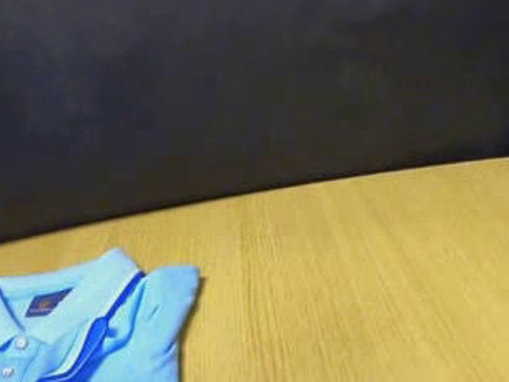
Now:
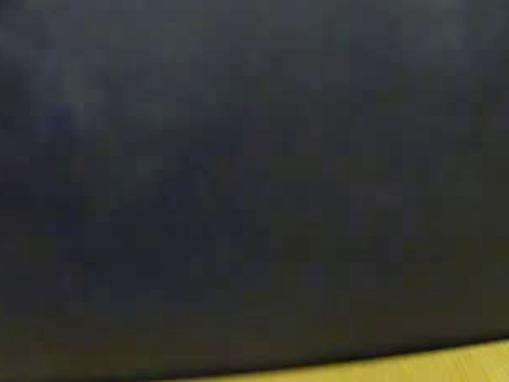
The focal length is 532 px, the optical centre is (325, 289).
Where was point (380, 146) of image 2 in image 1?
[238, 64]
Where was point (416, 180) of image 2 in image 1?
[261, 82]
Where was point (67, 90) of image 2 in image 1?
[52, 41]
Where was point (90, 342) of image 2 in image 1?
[64, 198]
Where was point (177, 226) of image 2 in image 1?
[119, 117]
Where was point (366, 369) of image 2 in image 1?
[240, 202]
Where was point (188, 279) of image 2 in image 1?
[127, 150]
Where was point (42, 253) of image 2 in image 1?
[35, 141]
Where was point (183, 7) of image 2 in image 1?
out of view
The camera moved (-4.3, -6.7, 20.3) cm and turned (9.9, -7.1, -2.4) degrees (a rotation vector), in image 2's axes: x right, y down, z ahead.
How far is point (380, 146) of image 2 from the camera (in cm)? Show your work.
Same point in image 1: (238, 64)
Lens distortion: too large to triangulate
Depth ~ 28.0 cm
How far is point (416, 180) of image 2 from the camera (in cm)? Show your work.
Same point in image 1: (261, 82)
Lens distortion: too large to triangulate
Depth ~ 29.0 cm
